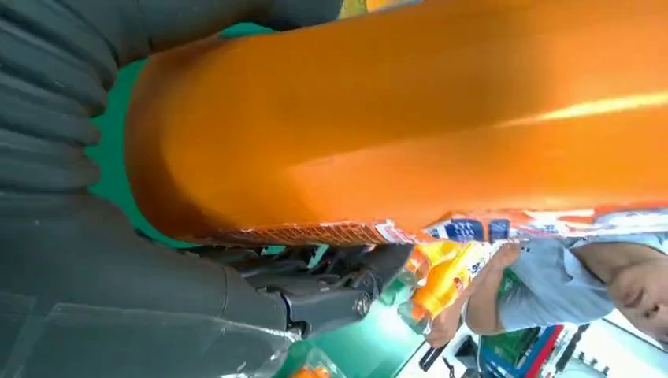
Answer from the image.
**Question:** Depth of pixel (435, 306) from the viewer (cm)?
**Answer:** 53.9 centimetres.

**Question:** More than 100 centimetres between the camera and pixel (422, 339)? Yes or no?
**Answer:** No.

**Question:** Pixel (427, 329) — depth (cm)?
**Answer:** 53.8 centimetres.

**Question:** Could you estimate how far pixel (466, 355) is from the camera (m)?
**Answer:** 1.047 metres.

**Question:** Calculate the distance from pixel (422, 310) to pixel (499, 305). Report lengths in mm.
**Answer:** 405 millimetres.

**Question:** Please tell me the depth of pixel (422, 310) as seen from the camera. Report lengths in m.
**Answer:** 0.543 metres.

